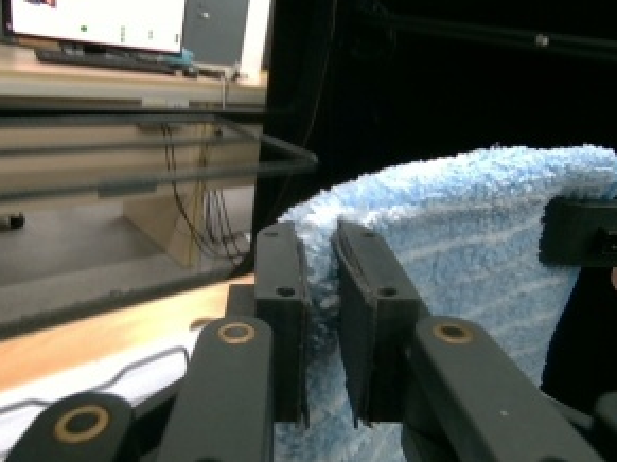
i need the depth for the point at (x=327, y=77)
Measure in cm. about 145.6 centimetres
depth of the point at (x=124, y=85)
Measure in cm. about 136.3 centimetres
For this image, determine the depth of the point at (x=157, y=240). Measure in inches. about 77.6 inches
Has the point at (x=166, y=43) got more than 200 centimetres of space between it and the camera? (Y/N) N
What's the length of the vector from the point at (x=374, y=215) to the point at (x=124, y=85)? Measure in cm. about 144.0 centimetres
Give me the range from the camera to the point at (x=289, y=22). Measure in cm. about 136.3 centimetres
